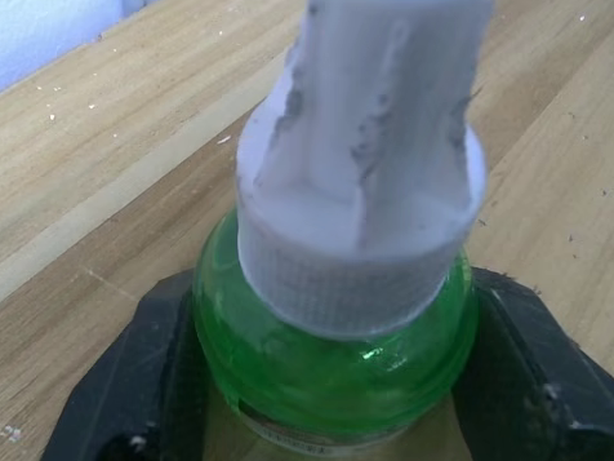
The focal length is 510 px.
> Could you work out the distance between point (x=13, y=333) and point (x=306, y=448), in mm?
65 mm
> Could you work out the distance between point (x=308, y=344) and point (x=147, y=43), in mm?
125 mm
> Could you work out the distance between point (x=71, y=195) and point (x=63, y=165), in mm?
10 mm
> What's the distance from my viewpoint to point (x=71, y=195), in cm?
11.9 cm
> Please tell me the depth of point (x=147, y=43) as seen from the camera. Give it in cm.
15.4 cm
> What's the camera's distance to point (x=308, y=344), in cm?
6.4 cm
